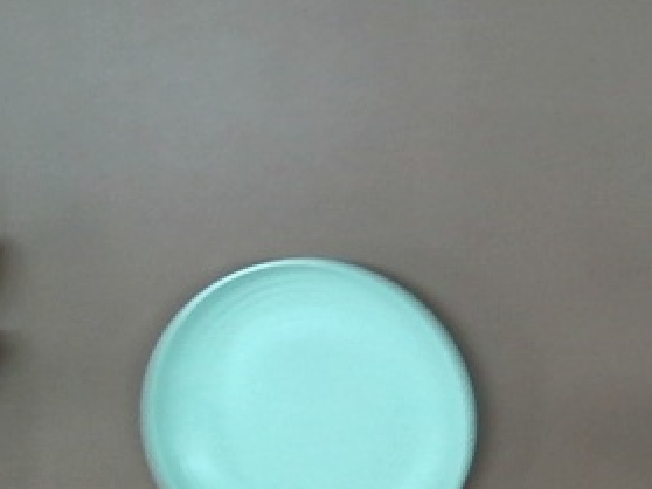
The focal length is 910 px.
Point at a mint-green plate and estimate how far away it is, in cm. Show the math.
Pixel: (309, 419)
Edges: (143, 419), (475, 419)
Size in pixels = 475 - 143 = 332 px
Real size ≈ 20.2 cm
Distance from the camera = focal length · real size / size in pixels = 910 · 20.2 / 332 = 55.4 cm
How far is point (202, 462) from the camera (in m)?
0.570
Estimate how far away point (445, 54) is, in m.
0.521
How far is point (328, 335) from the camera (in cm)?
55.5
